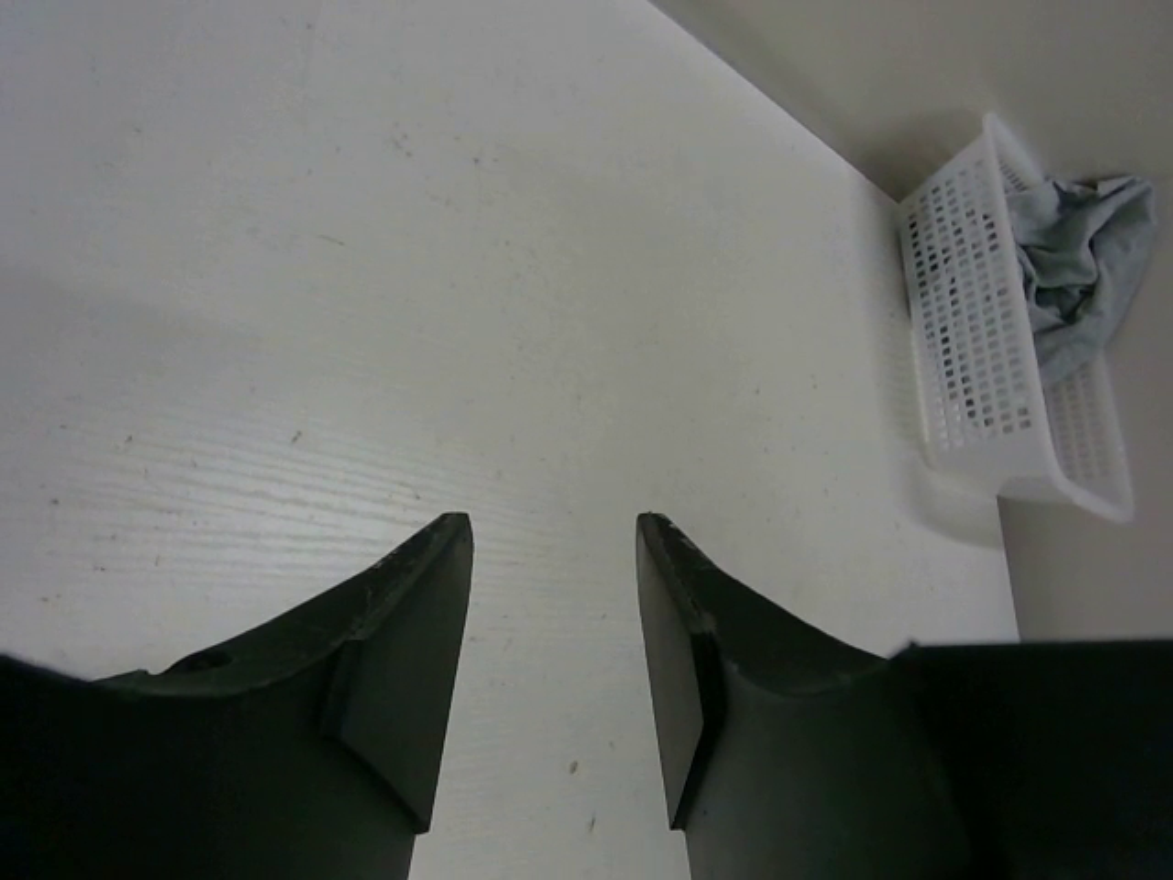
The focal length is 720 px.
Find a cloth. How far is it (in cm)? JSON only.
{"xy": [1085, 237], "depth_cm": 71.1}
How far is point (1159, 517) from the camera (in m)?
0.671
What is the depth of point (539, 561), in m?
0.334
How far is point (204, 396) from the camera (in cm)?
25.3
